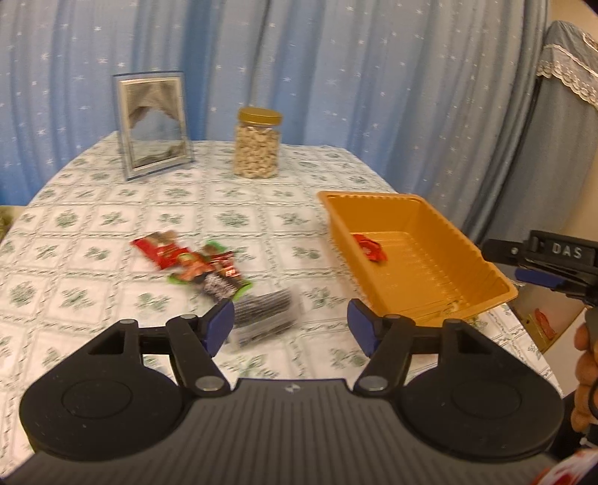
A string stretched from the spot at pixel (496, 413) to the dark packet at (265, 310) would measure 0.232 meters.
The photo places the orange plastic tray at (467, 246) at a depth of 0.363 meters.
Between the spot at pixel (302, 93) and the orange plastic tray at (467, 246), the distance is 0.702 meters.
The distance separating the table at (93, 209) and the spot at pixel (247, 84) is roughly 0.556 meters.
